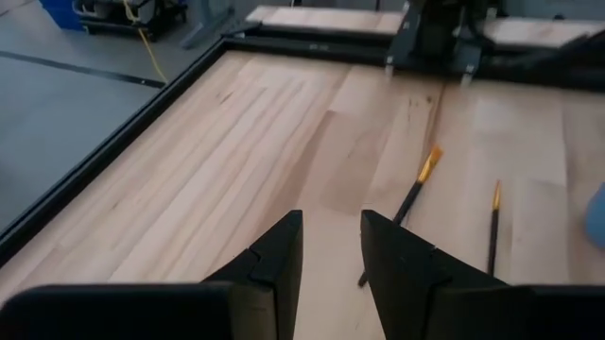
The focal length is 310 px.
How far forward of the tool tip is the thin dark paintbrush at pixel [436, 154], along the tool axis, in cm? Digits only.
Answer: 24.0
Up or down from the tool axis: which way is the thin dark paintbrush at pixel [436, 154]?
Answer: down
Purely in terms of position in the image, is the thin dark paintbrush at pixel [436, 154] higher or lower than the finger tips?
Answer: higher
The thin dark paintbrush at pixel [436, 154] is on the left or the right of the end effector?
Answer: right
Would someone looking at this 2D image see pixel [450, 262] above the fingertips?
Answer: no
